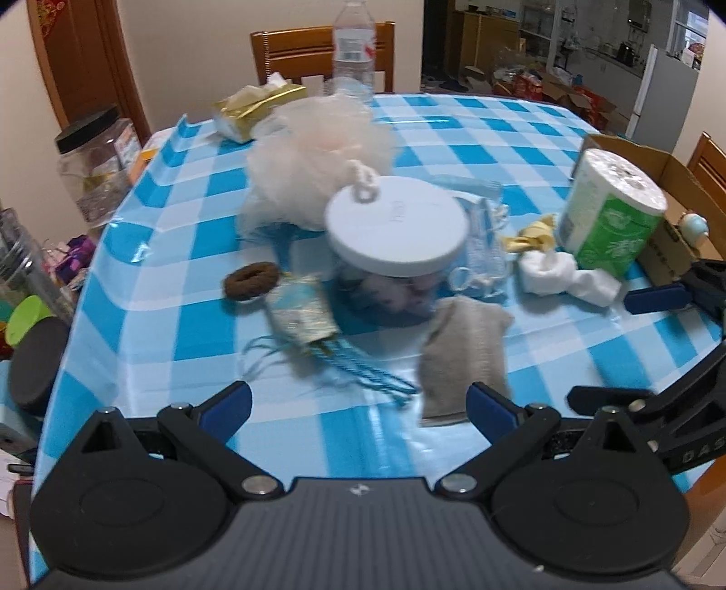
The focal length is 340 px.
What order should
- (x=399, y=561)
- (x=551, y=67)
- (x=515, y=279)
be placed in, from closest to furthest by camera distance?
1. (x=399, y=561)
2. (x=515, y=279)
3. (x=551, y=67)

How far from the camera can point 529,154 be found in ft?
1.446

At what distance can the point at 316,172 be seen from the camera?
0.245 meters

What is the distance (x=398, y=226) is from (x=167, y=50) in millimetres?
2133

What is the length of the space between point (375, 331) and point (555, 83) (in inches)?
141.16

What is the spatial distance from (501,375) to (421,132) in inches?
16.04

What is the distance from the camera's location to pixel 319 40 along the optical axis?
71.6 cm

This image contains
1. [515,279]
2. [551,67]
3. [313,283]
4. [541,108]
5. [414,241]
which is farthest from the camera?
[551,67]

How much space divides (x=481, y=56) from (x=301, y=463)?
13.418 ft

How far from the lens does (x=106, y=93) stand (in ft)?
4.110

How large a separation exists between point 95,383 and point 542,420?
0.250 m

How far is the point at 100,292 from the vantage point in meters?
0.229

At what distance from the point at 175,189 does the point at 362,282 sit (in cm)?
32.3

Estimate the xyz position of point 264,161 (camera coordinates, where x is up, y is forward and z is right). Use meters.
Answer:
(0.121, 0.261, -0.081)

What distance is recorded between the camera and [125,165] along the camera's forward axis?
31.3cm

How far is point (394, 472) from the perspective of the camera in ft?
0.627

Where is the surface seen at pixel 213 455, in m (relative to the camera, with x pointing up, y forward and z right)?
(-0.035, 0.068, -0.034)

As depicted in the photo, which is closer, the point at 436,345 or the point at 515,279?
the point at 436,345

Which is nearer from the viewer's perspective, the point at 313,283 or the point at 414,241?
the point at 414,241

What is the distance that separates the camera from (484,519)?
0.159ft

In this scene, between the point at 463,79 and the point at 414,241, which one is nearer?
the point at 414,241

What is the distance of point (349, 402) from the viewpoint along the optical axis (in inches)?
8.68

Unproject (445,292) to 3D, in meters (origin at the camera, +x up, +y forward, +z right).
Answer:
(0.009, 0.244, 0.063)
